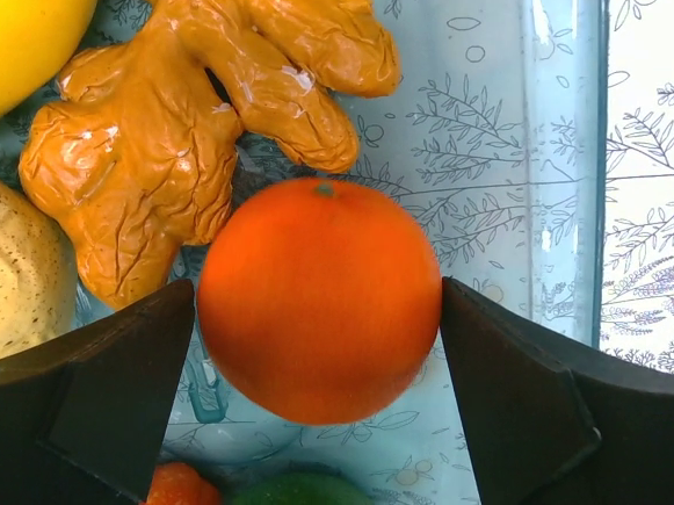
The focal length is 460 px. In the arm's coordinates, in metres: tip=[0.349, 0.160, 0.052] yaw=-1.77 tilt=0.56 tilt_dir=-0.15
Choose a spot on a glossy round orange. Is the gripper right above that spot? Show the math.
Glossy round orange: pixel (320, 289)
Spot straight below the gripper: (315, 290)
Gap right in the picture ≈ 0.004 m
Gap up in the picture ≈ 0.016 m
Picture right, in the arm's axes = (cos(yaw), sin(yaw)) = (cos(-1.77), sin(-1.77)) = (-0.198, -0.980)
Picture up, in the arm's axes = (-sin(yaw), cos(yaw)) = (0.980, -0.198)
Move = gap right · picture right + gap up · picture up = 0.004 · (-0.198, -0.980) + 0.016 · (0.980, -0.198) = (0.015, -0.007) m
Target = tip + move = (0.349, 0.160) + (0.015, -0.007) = (0.364, 0.153) m
Distance to move = √(0.015² + (-0.007)²) = 0.017 m
Lined up (within 0.02 m)? 0.017 < 0.02, so yes
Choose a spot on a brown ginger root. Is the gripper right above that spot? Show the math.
Brown ginger root: pixel (129, 159)
Spot straight below the gripper: (315, 290)
Gap right in the picture ≈ -0.056 m
Gap up in the picture ≈ 0.042 m
Picture right, in the arm's axes = (cos(yaw), sin(yaw)) = (cos(-1.77), sin(-1.77)) = (-0.198, -0.980)
Picture up, in the arm's axes = (-sin(yaw), cos(yaw)) = (0.980, -0.198)
Move = gap right · picture right + gap up · picture up = -0.056 · (-0.198, -0.980) + 0.042 · (0.980, -0.198) = (0.052, 0.047) m
Target = tip + move = (0.349, 0.160) + (0.052, 0.047) = (0.401, 0.207) m
Distance to move = √(0.052² + 0.047²) = 0.070 m
Lined up (within 0.02 m)? 0.070 ≥ 0.02, so no
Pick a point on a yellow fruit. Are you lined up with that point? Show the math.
Yellow fruit: pixel (21, 2)
Spot straight below the gripper: (315, 290)
Gap right in the picture ≈ -0.074 m
Gap up in the picture ≈ 0.084 m
Picture right, in the arm's axes = (cos(yaw), sin(yaw)) = (cos(-1.77), sin(-1.77)) = (-0.198, -0.980)
Picture up, in the arm's axes = (-sin(yaw), cos(yaw)) = (0.980, -0.198)
Move = gap right · picture right + gap up · picture up = -0.074 · (-0.198, -0.980) + 0.084 · (0.980, -0.198) = (0.097, 0.056) m
Target = tip + move = (0.349, 0.160) + (0.097, 0.056) = (0.446, 0.216) m
Distance to move = √(0.097² + 0.056²) = 0.112 m
Lined up (within 0.02 m)? 0.112 ≥ 0.02, so no
